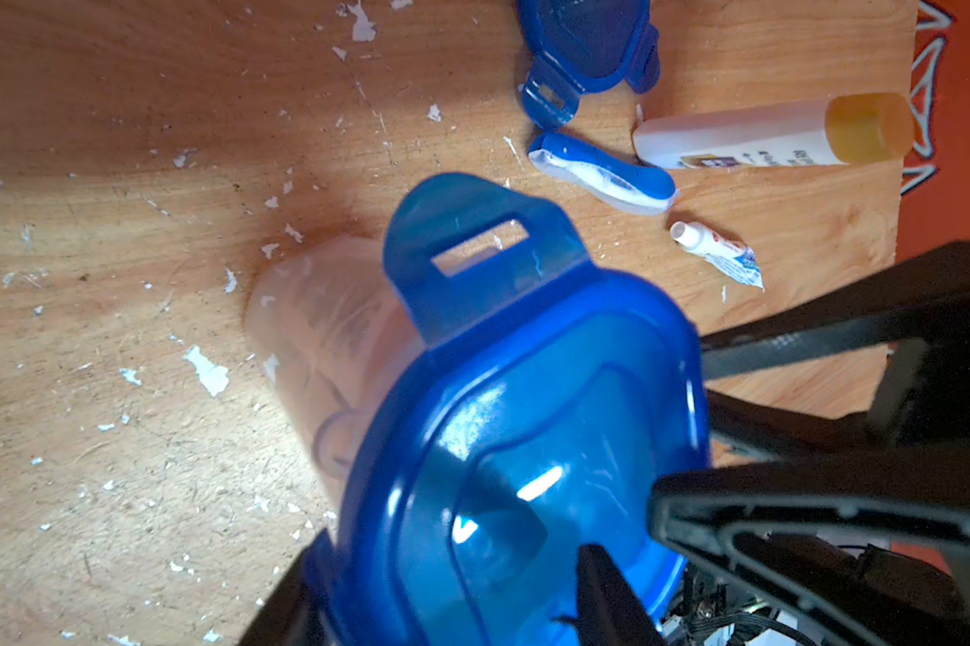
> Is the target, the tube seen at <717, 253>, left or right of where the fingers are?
Right, as far as I can tell.
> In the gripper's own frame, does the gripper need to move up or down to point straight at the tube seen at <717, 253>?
Move down.
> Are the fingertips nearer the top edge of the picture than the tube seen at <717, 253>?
No.
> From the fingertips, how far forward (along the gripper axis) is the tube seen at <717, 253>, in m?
Roughly 0.235 metres.
